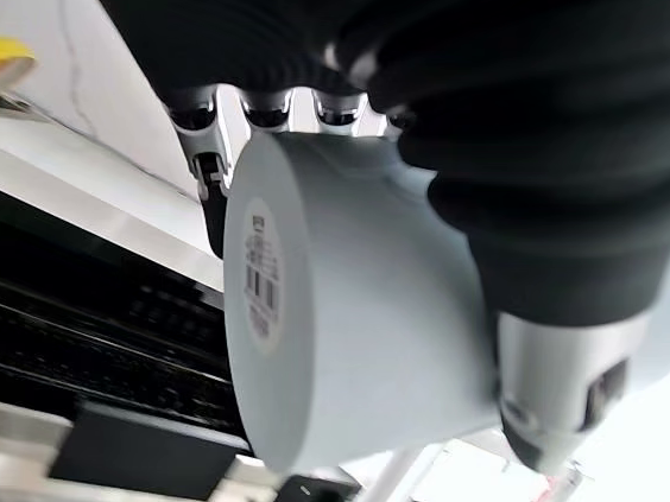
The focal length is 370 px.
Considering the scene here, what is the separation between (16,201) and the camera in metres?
0.418

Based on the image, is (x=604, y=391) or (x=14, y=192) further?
(x=14, y=192)

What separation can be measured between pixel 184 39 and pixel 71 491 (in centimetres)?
43.4

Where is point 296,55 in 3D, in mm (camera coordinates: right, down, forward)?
(-8, -38, 74)

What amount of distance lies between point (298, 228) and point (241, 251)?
0.142 feet

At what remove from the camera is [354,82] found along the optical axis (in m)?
0.066

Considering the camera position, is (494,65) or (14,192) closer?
(494,65)

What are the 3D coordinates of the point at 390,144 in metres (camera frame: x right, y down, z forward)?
(0.013, -0.025, 0.090)

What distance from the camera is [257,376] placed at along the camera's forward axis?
3.89 inches

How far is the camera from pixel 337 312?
0.069m

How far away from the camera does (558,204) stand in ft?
0.167

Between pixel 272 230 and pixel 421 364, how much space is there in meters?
0.045

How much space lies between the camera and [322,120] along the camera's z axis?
0.442 feet

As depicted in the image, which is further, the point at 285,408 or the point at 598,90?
the point at 285,408

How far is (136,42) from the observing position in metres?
0.080

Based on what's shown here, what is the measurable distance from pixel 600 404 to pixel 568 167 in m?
0.050

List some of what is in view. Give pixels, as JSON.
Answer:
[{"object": "cup", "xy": [343, 330]}]

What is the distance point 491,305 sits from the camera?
7.2cm
